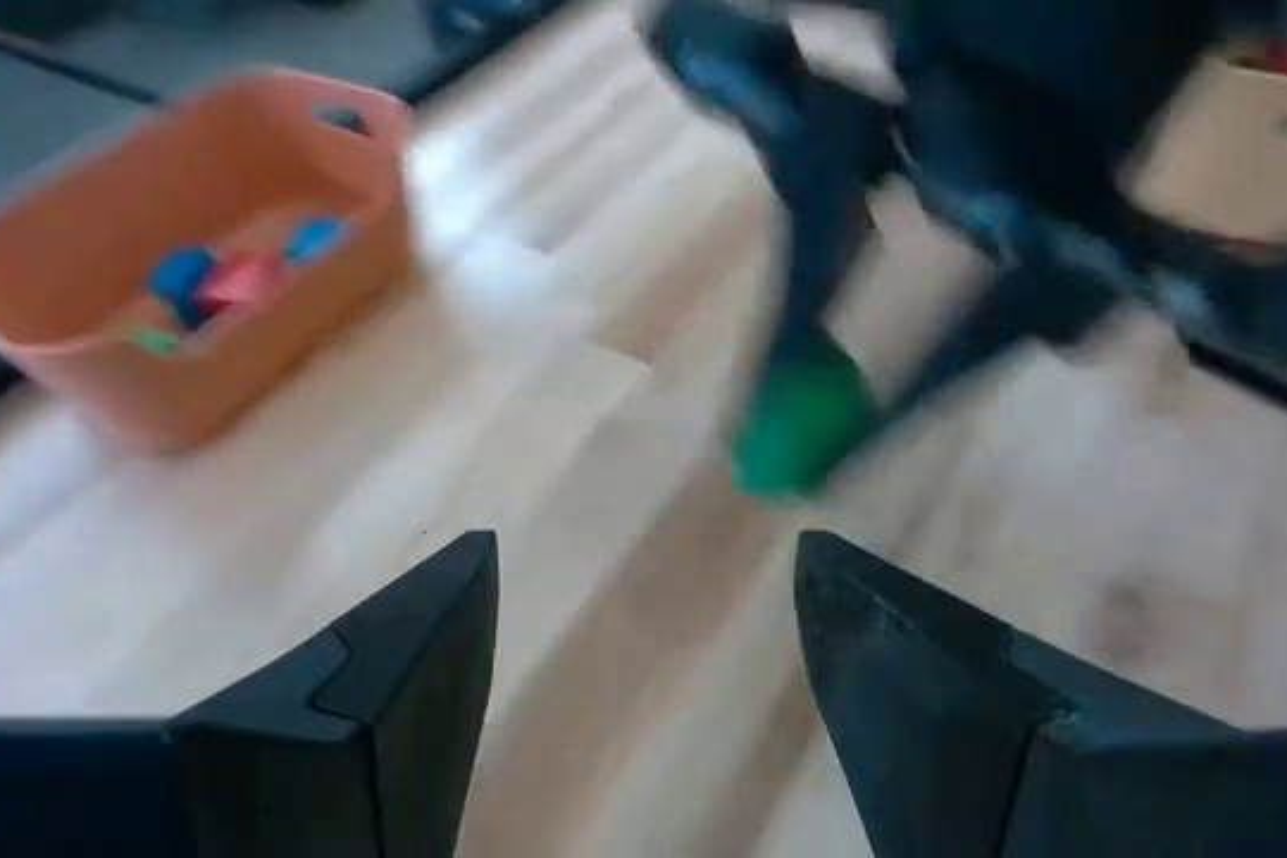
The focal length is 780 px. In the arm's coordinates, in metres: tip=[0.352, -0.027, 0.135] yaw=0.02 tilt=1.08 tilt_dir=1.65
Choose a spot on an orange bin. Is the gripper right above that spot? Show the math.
Orange bin: at (237, 165)
Spot straight below the gripper: (680, 846)
Offset right in the image ≈ -0.220 m
Offset up in the image ≈ 0.342 m
Image right, in the arm's axes = (cos(yaw), sin(yaw)) = (cos(0.02), sin(0.02)) = (1.000, 0.020)
Image up, in the arm's axes = (-sin(yaw), cos(yaw)) = (-0.020, 1.000)
Move = offset right × image right + offset up × image up = -0.220 × (1.000, 0.020) + 0.342 × (-0.020, 1.000) = (-0.227, 0.338) m
Goal = tip + move = (0.352, -0.027) + (-0.227, 0.338) = (0.125, 0.311) m
Length of the move = √((-0.227)² + 0.338²) = 0.407 m
Lined up (within 0.02 m)? 0.407 ≥ 0.02, so no
